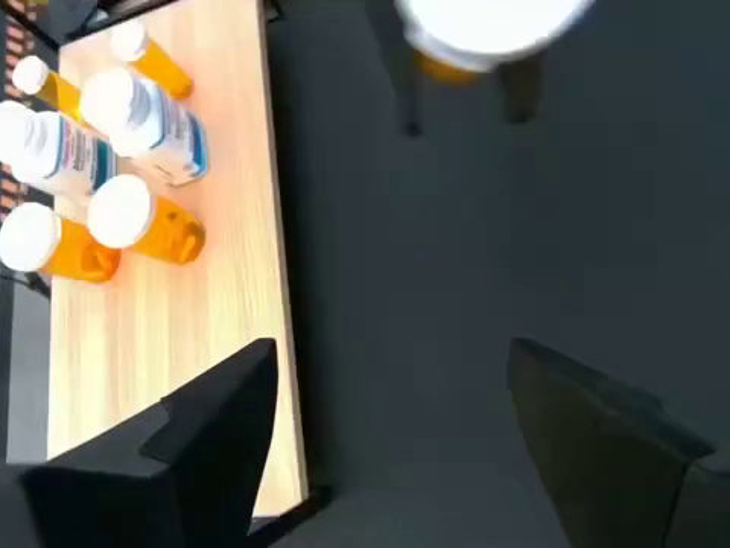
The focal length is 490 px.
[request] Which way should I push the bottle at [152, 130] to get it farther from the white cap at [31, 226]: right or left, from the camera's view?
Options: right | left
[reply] right
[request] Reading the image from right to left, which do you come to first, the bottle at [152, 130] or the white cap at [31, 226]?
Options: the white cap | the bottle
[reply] the bottle
